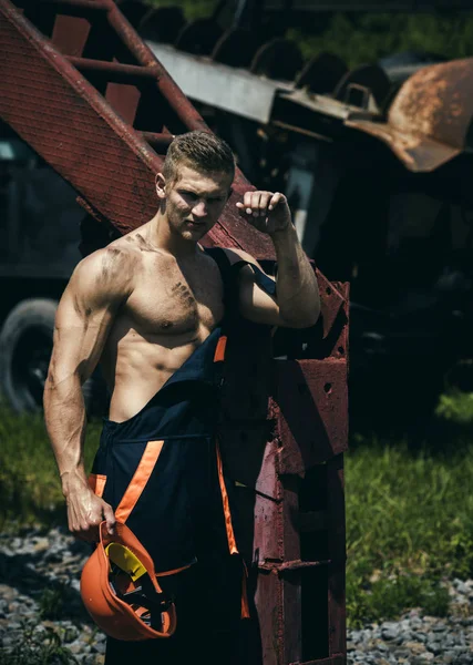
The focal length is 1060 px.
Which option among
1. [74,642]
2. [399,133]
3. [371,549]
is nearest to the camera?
[74,642]

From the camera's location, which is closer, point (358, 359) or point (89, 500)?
point (89, 500)

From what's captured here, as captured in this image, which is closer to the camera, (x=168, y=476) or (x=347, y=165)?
(x=168, y=476)

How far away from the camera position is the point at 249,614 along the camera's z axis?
11.3 ft

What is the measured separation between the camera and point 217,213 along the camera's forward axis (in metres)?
3.23

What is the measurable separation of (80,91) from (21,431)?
459 centimetres

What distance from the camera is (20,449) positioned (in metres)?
7.56

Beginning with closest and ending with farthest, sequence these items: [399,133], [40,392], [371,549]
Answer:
[371,549] → [399,133] → [40,392]

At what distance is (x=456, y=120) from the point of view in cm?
709

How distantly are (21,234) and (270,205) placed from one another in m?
6.65

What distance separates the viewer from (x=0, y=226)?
379 inches

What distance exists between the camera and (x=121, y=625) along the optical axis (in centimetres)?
305

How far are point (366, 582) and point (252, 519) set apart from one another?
2199mm

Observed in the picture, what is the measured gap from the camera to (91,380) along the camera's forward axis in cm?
861

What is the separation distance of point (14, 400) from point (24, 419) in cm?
87

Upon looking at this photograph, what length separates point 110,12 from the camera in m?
4.27

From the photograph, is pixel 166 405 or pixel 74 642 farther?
pixel 74 642

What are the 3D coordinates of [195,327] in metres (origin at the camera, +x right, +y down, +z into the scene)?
(-0.13, -0.02, 3.36)

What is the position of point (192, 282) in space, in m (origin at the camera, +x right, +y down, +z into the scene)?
(-0.14, -0.16, 3.36)

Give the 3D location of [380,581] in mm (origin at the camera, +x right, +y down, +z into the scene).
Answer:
(732, 1263, 5371)

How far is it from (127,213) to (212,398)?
0.81 m

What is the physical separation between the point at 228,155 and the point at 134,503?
110 centimetres

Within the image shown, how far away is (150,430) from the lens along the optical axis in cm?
324
